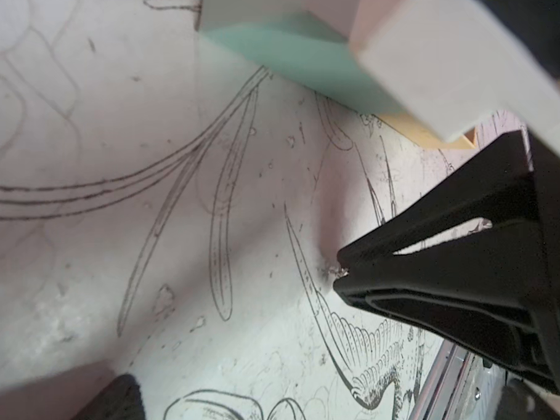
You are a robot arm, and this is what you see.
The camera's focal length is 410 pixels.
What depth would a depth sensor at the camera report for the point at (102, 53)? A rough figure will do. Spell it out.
nine centimetres
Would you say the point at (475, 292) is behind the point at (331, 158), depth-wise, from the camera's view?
no
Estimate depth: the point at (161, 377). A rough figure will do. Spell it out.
eleven centimetres
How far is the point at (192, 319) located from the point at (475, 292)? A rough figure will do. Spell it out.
eight centimetres
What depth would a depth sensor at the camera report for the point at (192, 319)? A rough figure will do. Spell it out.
twelve centimetres
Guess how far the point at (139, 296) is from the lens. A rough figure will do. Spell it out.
eleven centimetres
